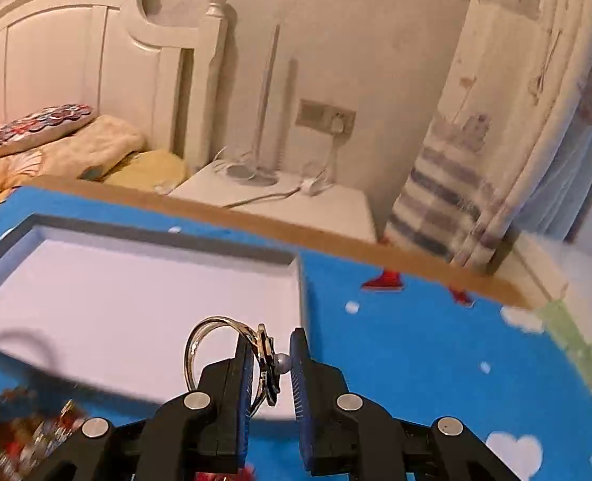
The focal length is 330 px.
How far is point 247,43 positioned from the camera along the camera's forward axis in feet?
2.881

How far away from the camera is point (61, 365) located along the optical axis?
173 mm

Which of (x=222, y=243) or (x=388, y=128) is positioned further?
(x=388, y=128)

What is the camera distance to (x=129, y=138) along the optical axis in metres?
0.912

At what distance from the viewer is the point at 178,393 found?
186mm

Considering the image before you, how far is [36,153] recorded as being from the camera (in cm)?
65.9

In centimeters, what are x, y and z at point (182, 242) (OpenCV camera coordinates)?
(-10.7, 0.1, 29.5)

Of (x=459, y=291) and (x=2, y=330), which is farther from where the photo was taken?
(x=459, y=291)

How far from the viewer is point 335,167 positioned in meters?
1.039

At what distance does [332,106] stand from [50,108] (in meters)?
0.944

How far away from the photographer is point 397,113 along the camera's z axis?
36.86 inches

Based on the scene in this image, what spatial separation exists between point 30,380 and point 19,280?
4.93 inches

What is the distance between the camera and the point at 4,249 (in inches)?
8.72

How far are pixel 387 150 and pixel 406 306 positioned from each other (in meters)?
0.785

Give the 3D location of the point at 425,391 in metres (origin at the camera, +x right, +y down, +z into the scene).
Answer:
(0.107, 0.120, 0.230)

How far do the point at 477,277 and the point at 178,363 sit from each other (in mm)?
408

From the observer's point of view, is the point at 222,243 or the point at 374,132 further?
the point at 374,132
